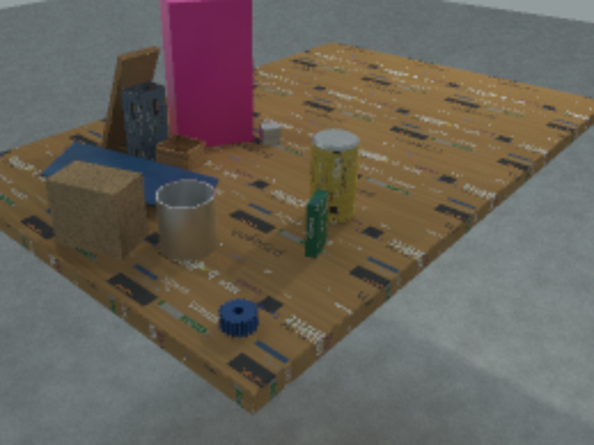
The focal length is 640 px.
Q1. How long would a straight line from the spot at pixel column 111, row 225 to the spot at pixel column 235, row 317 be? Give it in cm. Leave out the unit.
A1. 21.8

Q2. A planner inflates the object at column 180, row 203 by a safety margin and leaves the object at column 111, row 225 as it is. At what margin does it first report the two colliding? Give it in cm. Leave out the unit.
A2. 2.4

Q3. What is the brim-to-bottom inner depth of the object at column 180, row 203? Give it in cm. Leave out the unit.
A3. 6.9

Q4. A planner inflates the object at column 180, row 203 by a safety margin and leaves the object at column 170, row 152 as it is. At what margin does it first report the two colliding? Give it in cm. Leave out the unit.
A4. 17.3

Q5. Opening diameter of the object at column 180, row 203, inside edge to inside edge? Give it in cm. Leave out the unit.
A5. 7.2

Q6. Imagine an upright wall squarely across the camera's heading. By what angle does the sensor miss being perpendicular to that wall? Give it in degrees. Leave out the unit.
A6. 59

